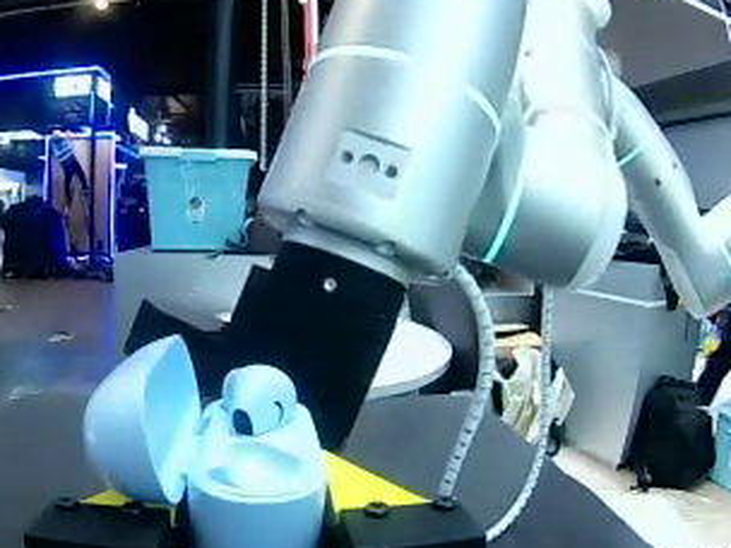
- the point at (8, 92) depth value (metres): 5.0
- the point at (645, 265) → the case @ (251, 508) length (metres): 2.1
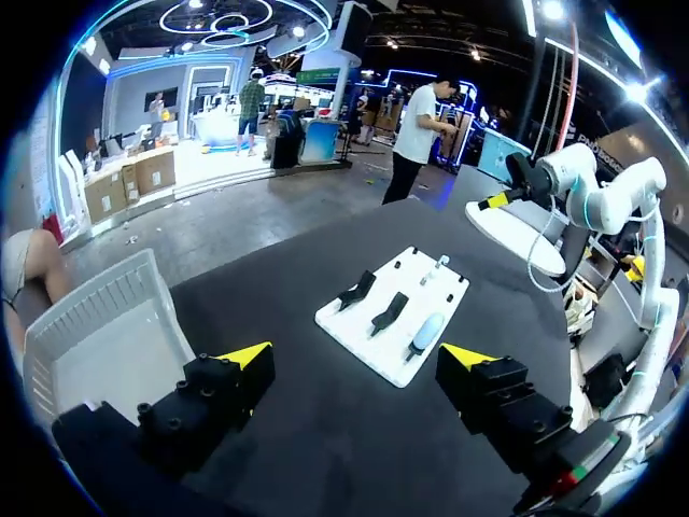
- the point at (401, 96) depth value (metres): 5.2
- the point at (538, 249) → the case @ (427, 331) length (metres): 1.0
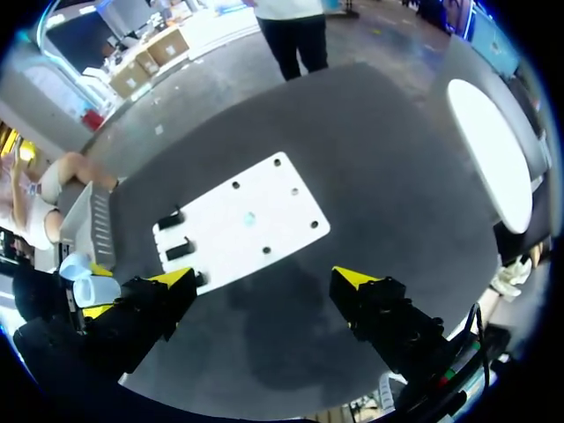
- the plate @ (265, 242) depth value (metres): 0.3
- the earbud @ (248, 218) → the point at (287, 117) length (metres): 0.2
